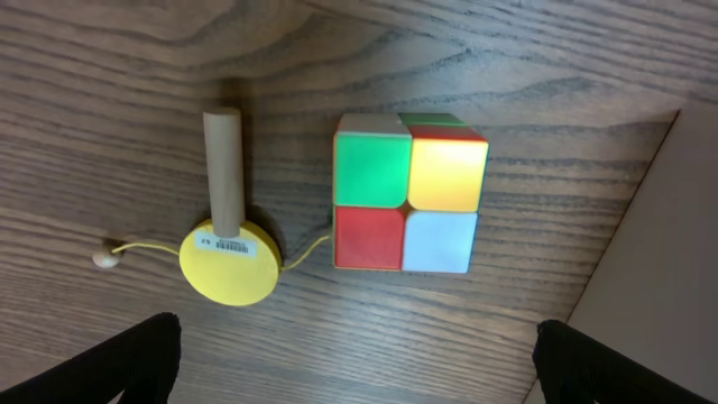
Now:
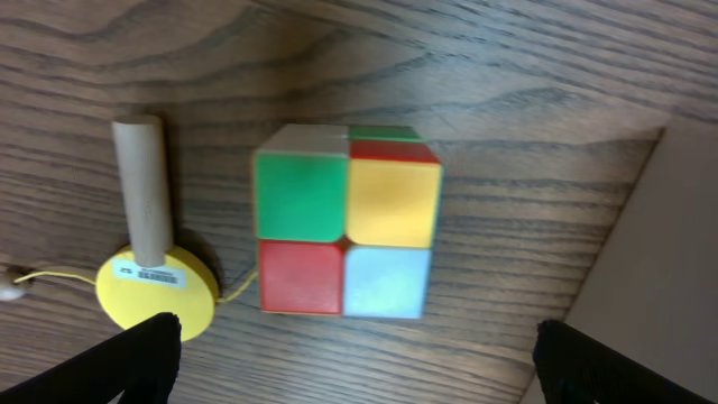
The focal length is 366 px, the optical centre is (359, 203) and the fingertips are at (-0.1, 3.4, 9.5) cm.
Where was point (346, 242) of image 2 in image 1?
[407, 208]
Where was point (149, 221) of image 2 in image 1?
[228, 198]
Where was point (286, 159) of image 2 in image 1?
[360, 139]
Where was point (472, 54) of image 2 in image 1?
[507, 49]
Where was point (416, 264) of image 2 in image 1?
[466, 225]
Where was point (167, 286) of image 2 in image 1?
[240, 255]
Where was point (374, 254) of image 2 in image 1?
[430, 217]
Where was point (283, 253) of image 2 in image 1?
[355, 217]
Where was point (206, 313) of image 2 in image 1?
[271, 279]
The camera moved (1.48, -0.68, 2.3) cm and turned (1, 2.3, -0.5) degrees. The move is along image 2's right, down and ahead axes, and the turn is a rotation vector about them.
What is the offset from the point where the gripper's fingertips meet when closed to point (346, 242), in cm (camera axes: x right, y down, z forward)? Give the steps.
Same point in image 1: (407, 208)
Lens distortion: small
Corrected for the turn = (407, 208) rotated by (-1, -2.3, 0.5) degrees = (392, 215)
Shift in x = 392 − 346 = 46 px
Pixels from centre = 392 − 359 = 33 px
Depth = (focal length × move right − pixels from centre × move ahead) / shift = (366 × 1.48 − 33 × 2.3) / 46 = (541.68 − 75.9) / 46 = 465.78 / 46 = 10.1 cm
Right of the camera = (x − centre x) × depth / focal length = (346 − 359) × 10.1 / 366 = -0.4 cm
Down from the camera = (y − centre y) × depth / focal length = (242 − 203) × 10.1 / 366 = 1.1 cm
From the fingertips = (right, down, depth) − fingertips = (-0.4, 1.1, 10.1) − (-0.1, 3.4, 9.5) = (-0.3, -2.3, 0.6) cm
Between the fingers? no
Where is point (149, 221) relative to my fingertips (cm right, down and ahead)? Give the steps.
Same point in image 1: (228, 198)
Lens distortion: small
Corrected for the turn = (228, 198) rotated by (-1, -2.3, 0.5) degrees = (211, 203)
Shift in x = 211 − 149 = 62 px
Pixels from centre = 211 − 359 = -148 px
Depth = (focal length × move right − pixels from centre × move ahead) / shift = (366 × 1.48 − (-148) × 2.3) / 62 = (541.68 − (-340.4)) / 62 = 882.08 / 62 = 14.2 cm
Right of the camera = (x − centre x) × depth / focal length = (149 − 359) × 14.2 / 366 = -8.1 cm
Down from the camera = (y − centre y) × depth / focal length = (221 − 203) × 14.2 / 366 = 0.7 cm
From the fingertips = (right, down, depth) − fingertips = (-8.1, 0.7, 14.2) − (-0.1, 3.4, 9.5) = (-8.0, -2.7, 4.7) cm
Between the fingers? no
